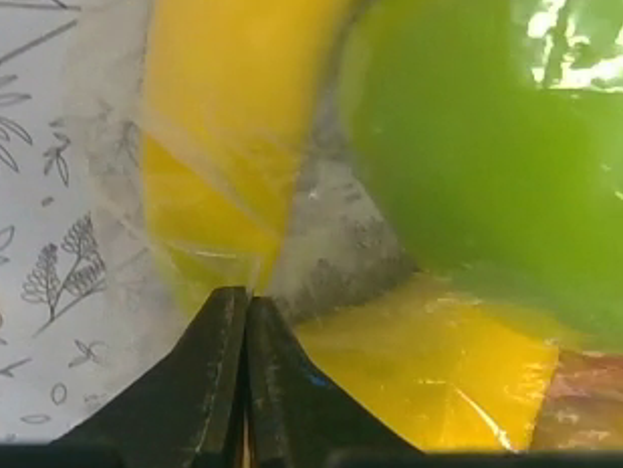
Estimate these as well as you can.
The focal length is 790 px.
What depth would a depth sensor at the camera report for the spot at pixel column 545, row 61?
Options: 11 centimeters | 18 centimeters
Answer: 11 centimeters
Is the separation between the spot at pixel column 406, row 75 and the camera under 30 centimeters?
Options: Yes | No
Answer: Yes
By what amount is the spot at pixel column 85, row 380 deeper than the spot at pixel column 438, row 341?
Options: 1 centimeter | 3 centimeters | 5 centimeters
Answer: 5 centimeters
Which of these is closer to the viewer: the spot at pixel column 37, row 232 or the spot at pixel column 376, row 71?
Options: the spot at pixel column 37, row 232 | the spot at pixel column 376, row 71
Answer: the spot at pixel column 376, row 71
